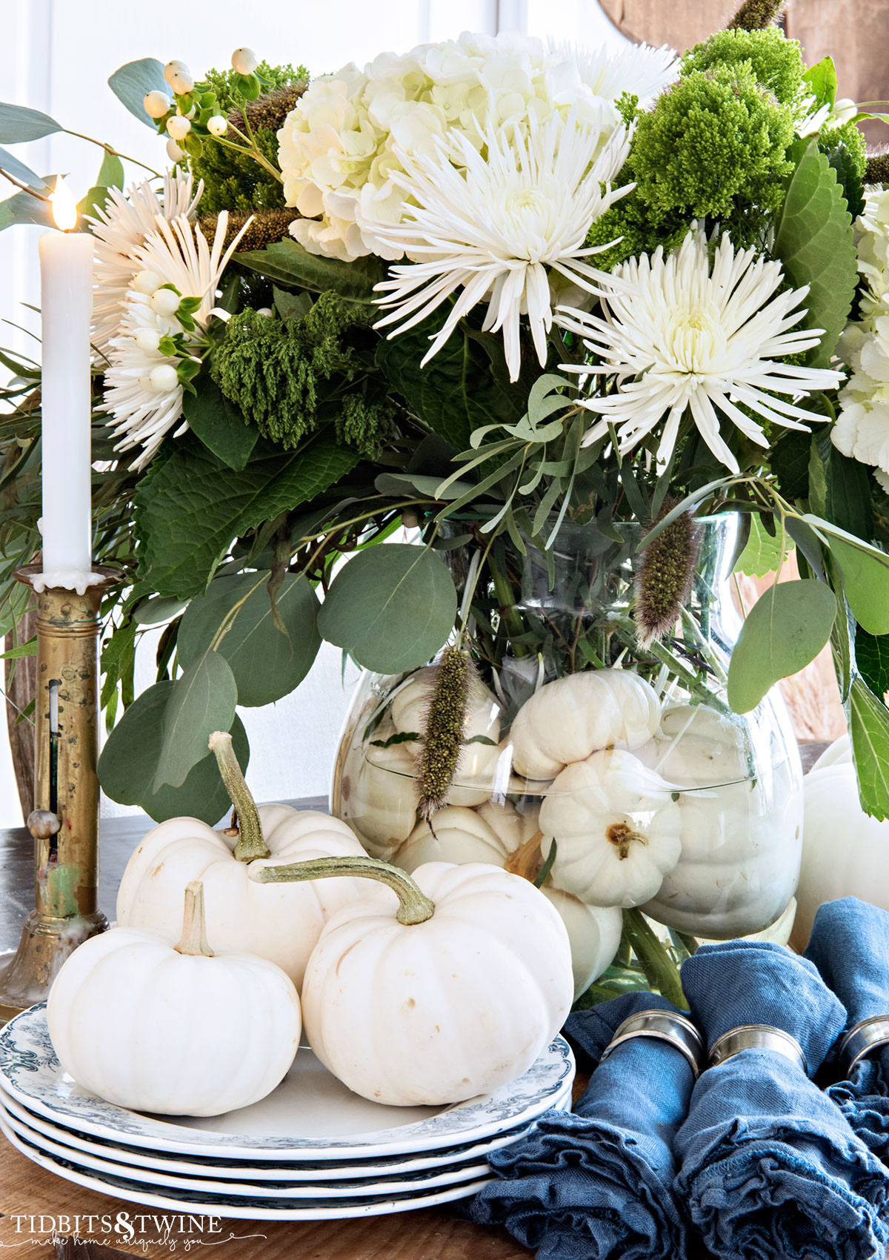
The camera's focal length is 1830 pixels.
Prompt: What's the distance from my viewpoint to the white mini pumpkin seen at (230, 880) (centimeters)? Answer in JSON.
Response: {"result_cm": 74.0}

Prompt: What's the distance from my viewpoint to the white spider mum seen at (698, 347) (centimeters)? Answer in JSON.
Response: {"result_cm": 74.0}

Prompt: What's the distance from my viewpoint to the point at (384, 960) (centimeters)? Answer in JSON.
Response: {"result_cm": 69.0}

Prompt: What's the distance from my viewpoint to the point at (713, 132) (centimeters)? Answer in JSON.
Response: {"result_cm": 72.7}

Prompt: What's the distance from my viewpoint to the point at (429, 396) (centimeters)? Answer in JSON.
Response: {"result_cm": 80.4}

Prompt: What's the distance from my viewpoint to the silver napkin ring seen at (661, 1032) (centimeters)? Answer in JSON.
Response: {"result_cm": 76.2}

